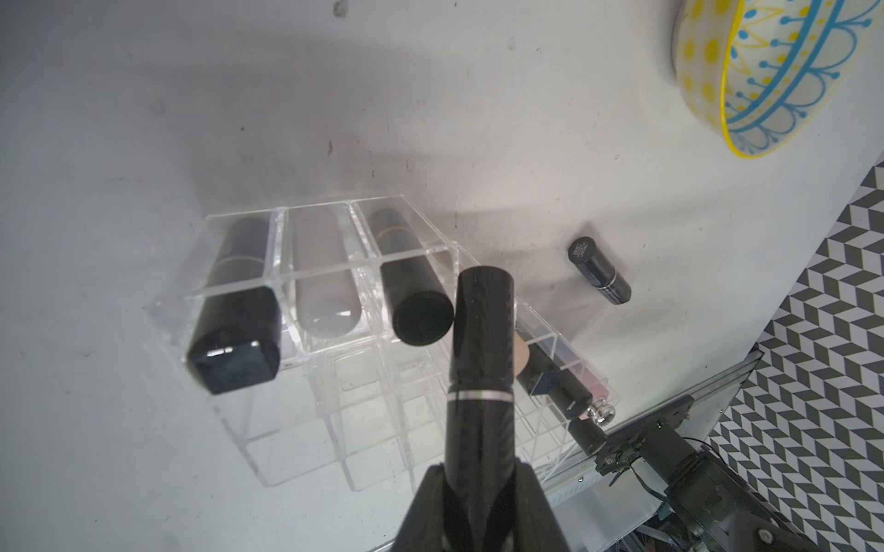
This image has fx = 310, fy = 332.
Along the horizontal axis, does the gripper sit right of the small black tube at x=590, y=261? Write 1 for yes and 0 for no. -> 0
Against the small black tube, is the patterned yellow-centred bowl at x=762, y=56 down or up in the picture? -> Up.
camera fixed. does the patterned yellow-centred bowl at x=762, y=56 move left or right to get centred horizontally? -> Left.
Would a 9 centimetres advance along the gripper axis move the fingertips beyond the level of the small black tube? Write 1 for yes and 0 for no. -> 0
